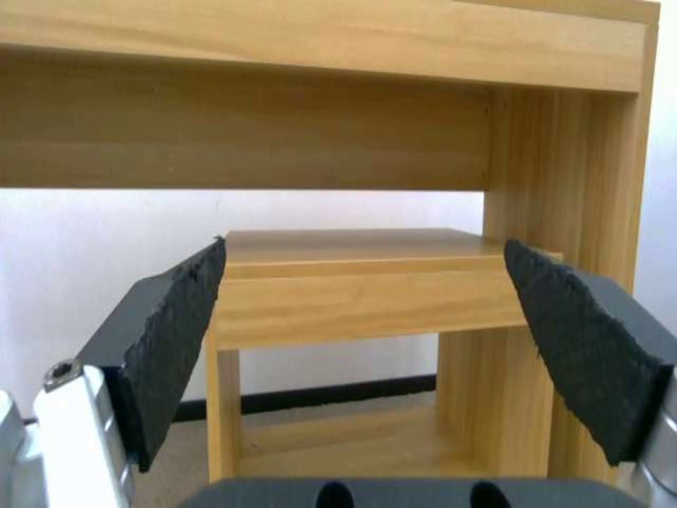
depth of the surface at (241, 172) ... 71.1 centimetres
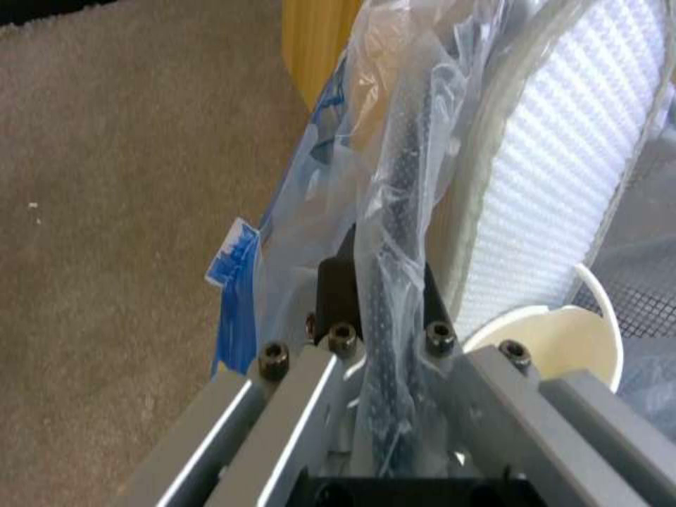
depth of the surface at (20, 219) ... 51.9 centimetres
